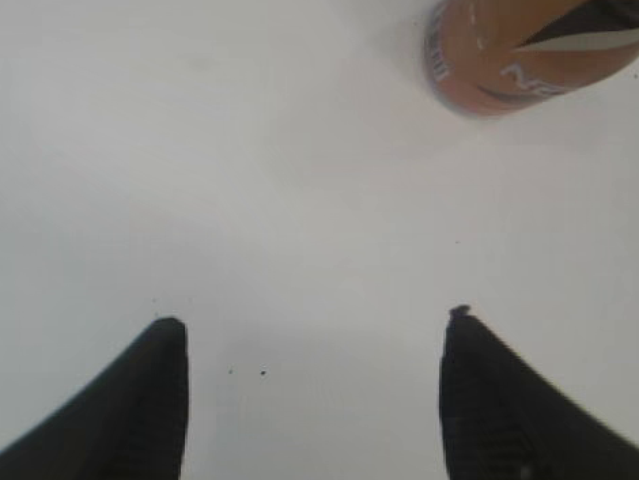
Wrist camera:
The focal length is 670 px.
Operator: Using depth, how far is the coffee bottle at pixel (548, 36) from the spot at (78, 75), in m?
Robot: 0.173
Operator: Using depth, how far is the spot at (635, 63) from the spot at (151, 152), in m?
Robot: 0.220
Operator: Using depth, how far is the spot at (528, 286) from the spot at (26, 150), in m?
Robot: 0.215
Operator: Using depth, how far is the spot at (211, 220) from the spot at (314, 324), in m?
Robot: 0.060
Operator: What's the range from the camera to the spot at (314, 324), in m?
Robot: 0.278
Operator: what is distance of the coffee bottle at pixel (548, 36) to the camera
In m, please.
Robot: 0.202
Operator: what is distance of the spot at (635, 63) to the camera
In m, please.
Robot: 0.307
